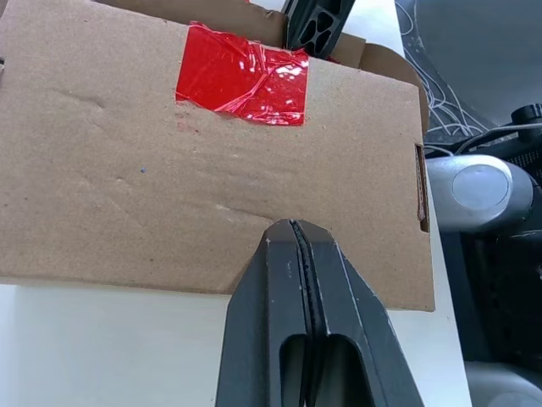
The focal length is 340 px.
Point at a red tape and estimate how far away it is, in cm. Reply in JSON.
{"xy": [246, 80], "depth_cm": 11.4}
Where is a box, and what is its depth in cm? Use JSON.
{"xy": [134, 188], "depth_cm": 9.5}
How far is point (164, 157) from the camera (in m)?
0.10
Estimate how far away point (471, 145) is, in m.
0.52
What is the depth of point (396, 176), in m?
0.12
